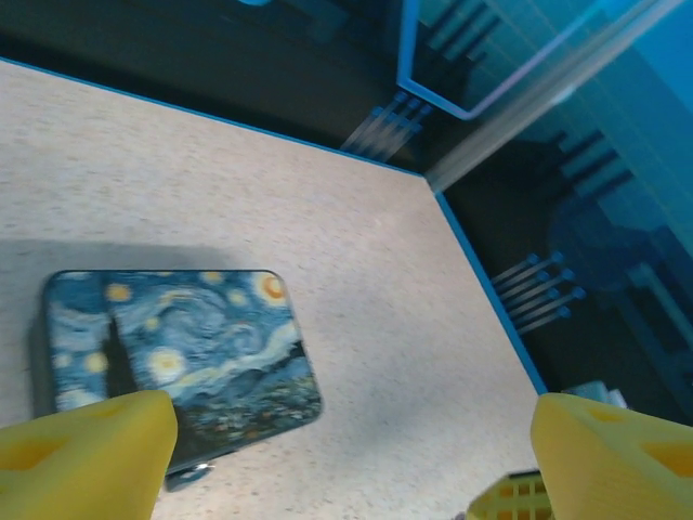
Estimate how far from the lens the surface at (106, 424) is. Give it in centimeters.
It's 7.3 cm away.

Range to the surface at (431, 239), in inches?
Depth: 30.0 in.

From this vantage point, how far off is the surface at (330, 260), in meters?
Roughly 0.546 m from the viewpoint.

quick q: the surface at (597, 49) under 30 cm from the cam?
No

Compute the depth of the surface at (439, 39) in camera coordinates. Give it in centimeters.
Its depth is about 59.4 cm.

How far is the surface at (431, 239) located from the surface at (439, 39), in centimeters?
Roughly 32.5 cm in a straight line.

